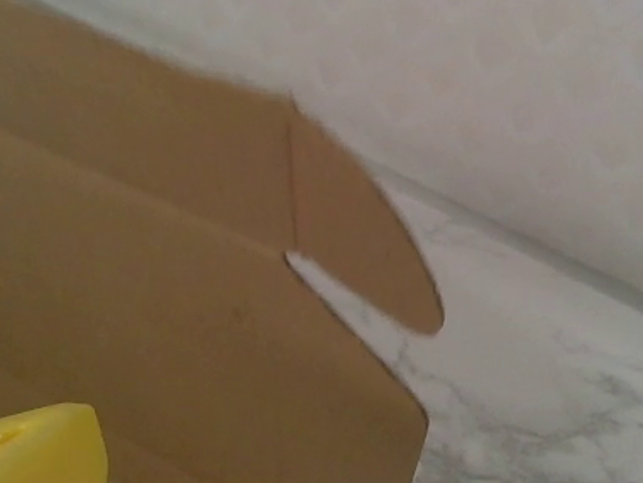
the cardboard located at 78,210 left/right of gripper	left
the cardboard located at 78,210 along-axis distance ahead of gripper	0.100 m
